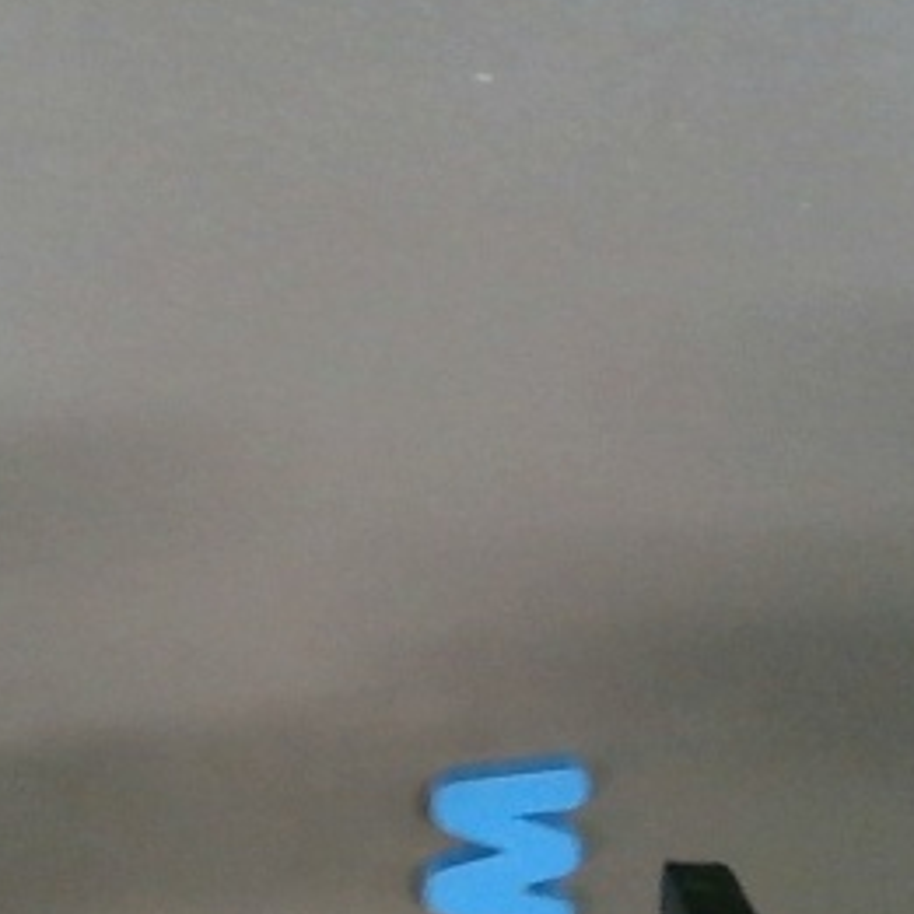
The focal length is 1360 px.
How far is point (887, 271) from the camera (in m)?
0.270
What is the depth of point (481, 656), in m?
0.280
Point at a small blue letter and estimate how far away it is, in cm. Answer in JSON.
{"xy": [502, 849], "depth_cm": 28.1}
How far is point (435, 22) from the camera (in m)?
0.257
